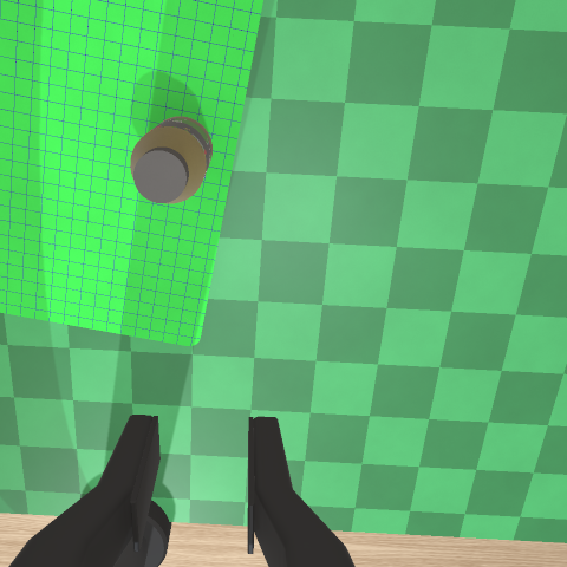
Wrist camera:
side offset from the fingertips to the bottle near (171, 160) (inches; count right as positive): -1.3
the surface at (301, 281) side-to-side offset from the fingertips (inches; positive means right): 2.1
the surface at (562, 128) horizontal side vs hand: right
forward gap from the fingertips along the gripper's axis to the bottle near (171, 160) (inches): 8.0
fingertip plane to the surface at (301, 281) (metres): 0.309
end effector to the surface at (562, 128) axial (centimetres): 30.5
